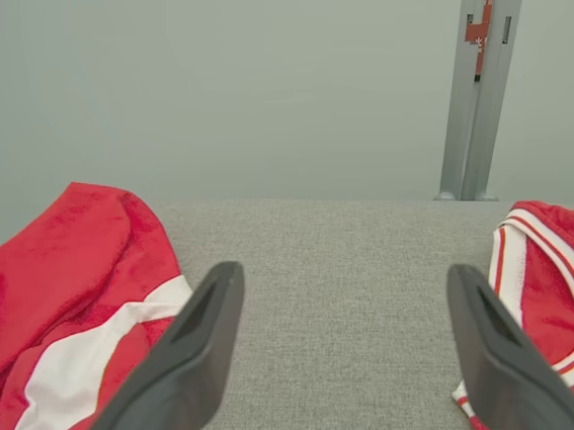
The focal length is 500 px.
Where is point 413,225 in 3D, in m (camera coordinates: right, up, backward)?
(0.105, -0.008, -0.404)

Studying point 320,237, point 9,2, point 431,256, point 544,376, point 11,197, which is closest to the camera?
point 544,376

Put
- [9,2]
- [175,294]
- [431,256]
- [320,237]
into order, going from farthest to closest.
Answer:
[9,2] → [320,237] → [431,256] → [175,294]

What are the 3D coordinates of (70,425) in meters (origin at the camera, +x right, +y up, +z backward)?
(-0.094, -0.092, -0.216)

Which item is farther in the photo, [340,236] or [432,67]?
[432,67]

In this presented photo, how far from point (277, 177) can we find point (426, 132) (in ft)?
0.77

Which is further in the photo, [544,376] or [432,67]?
[432,67]

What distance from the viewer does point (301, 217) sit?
42.7 cm

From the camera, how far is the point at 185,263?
367 millimetres

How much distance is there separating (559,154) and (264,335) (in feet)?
2.09

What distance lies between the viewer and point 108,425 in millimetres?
67

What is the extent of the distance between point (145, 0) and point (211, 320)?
68.8cm

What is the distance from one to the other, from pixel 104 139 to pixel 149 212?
17.48 inches

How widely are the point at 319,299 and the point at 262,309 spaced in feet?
0.12

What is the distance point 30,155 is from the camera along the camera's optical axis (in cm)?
78.8

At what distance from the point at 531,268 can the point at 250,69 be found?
51.8 centimetres

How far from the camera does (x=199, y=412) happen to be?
80 mm

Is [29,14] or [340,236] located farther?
[29,14]

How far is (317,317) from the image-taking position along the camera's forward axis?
297 mm

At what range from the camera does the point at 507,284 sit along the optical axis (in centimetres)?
29.8

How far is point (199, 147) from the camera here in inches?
30.23

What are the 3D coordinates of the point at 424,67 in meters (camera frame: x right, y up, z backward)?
(0.193, 0.207, -0.696)

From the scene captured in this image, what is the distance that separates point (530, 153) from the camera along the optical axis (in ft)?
2.41
